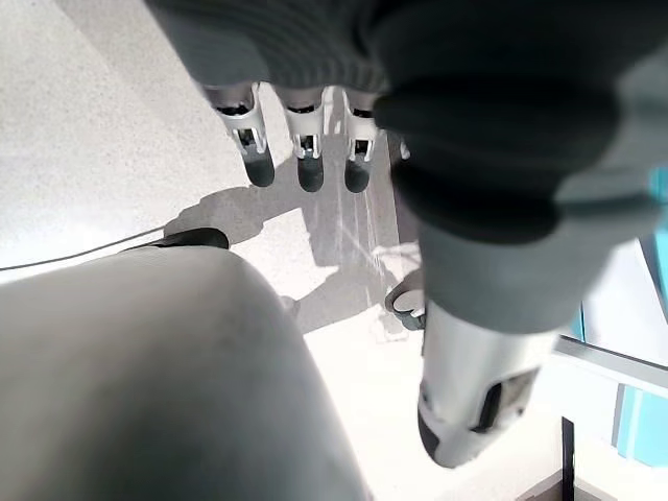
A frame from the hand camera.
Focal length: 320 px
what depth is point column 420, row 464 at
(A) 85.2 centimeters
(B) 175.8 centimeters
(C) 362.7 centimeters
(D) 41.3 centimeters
(A)
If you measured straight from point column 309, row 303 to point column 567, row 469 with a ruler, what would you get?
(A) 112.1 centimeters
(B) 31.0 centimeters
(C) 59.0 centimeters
(A)
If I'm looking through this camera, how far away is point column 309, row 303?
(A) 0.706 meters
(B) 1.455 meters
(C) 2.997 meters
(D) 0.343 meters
(A)
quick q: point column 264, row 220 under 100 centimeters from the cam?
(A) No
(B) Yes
(B)
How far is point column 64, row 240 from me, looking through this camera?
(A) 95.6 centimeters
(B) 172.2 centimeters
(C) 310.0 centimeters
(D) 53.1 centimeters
(D)
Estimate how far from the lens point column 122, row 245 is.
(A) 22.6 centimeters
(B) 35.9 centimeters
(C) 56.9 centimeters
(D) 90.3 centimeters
(C)
